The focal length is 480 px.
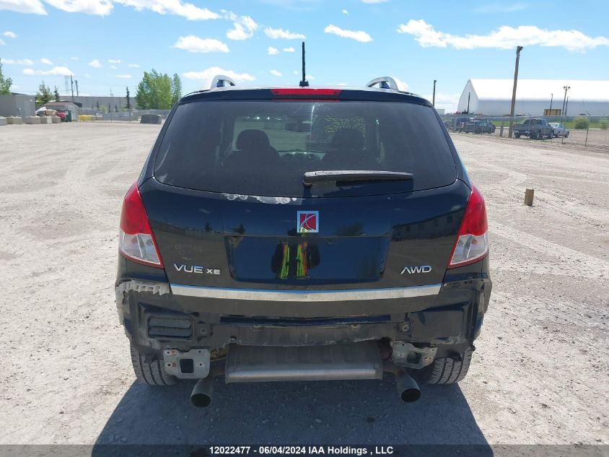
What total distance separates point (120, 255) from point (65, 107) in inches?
3171

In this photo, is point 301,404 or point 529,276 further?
point 529,276

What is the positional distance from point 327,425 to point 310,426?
10 cm

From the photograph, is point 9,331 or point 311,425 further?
point 9,331

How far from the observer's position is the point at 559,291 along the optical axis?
514 cm

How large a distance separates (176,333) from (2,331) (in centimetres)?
247

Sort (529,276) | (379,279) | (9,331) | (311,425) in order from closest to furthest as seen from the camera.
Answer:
(379,279) → (311,425) → (9,331) → (529,276)

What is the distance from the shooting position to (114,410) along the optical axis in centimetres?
304

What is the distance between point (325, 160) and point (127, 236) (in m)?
1.14

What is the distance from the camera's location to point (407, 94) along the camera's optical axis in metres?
2.96

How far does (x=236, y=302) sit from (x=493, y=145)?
1163 inches

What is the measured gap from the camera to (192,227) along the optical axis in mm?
2411

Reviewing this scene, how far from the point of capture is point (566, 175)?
14892mm

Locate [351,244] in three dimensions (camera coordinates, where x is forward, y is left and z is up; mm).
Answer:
(2400, -236, -79)

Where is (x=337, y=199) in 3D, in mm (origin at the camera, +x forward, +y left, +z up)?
(2406, -164, 145)

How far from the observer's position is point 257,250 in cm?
240

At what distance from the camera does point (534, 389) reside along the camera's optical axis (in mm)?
3296

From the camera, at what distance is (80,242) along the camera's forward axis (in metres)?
6.74

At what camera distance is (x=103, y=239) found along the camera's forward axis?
693 cm

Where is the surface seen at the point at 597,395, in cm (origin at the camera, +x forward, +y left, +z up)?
(323, -197, -112)

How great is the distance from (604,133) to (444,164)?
57603 millimetres

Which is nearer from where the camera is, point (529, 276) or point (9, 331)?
point (9, 331)

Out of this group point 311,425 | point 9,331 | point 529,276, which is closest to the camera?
point 311,425
